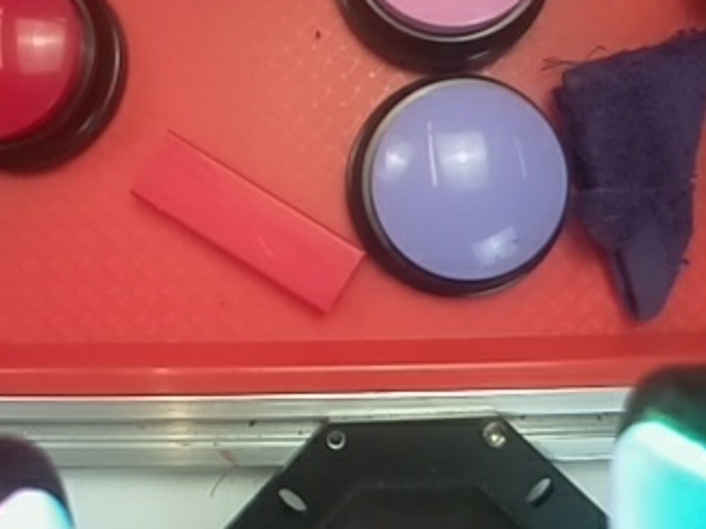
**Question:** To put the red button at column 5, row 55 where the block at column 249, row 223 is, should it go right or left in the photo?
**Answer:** right

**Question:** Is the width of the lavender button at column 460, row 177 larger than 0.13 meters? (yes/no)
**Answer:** no

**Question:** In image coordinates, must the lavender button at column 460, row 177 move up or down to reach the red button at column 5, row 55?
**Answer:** up

